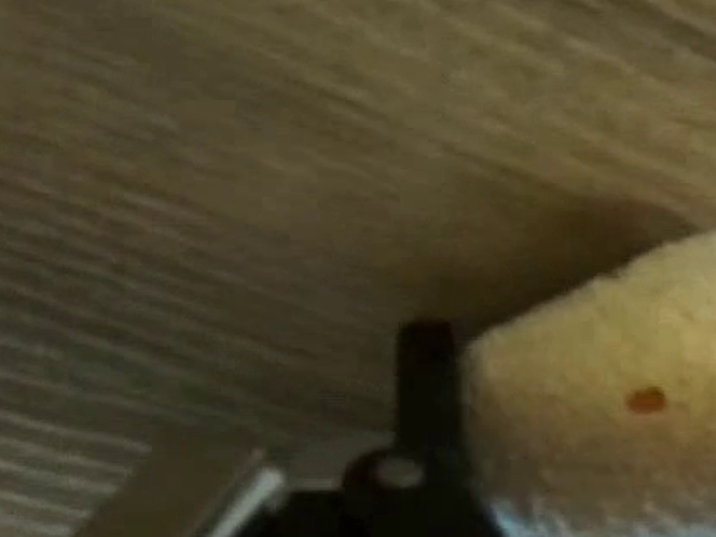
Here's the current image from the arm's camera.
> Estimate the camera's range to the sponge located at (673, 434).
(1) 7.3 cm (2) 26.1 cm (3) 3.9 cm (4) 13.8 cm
4
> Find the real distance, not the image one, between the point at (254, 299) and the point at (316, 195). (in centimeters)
1.7 cm.
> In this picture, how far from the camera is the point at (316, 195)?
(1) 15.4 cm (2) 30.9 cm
1
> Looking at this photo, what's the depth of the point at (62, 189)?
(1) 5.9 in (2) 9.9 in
1
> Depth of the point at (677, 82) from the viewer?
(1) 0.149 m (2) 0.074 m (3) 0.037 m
1
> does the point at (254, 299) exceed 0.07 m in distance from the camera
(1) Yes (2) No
1
